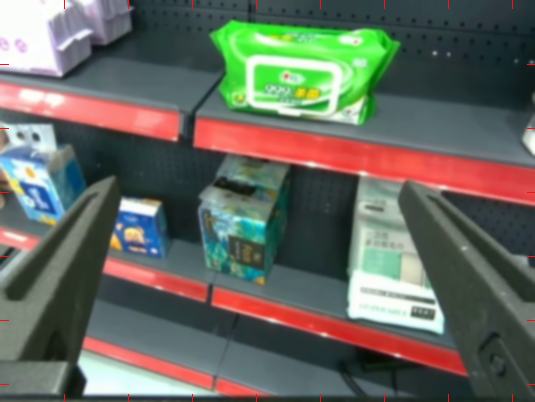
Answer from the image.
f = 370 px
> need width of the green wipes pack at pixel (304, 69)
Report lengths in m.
Roughly 0.107m.
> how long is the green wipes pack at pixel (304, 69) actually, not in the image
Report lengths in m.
0.184m, roughly.
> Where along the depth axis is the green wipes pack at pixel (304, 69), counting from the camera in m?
Roughly 0.430m.
